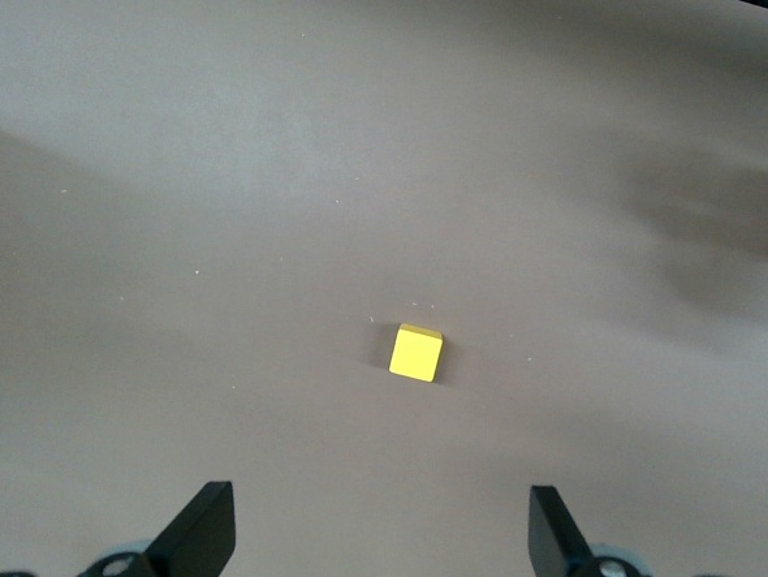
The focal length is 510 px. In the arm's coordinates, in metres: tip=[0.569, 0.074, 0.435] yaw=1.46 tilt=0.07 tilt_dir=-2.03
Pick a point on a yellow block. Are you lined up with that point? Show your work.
Yellow block: pixel (414, 358)
Spot straight below the gripper: (430, 336)
Error right in the picture ≈ -0.017 m
Error up in the picture ≈ -0.025 m
Picture right, in the arm's axes = (cos(yaw), sin(yaw)) = (cos(1.46), sin(1.46)) = (0.111, 0.994)
Picture up, in the arm's axes = (-sin(yaw), cos(yaw)) = (-0.994, 0.111)
Move = error right × picture right + error up × picture up = -0.017 × (0.111, 0.994) + (-0.025) × (-0.994, 0.111) = (0.023, -0.020) m
New position = tip + move = (0.569, 0.074) + (0.023, -0.020) = (0.592, 0.054) m
Length of the move = √(0.023² + (-0.020)²) = 0.030 m
Lined up (within 0.02 m)? 0.030 ≥ 0.02, so no
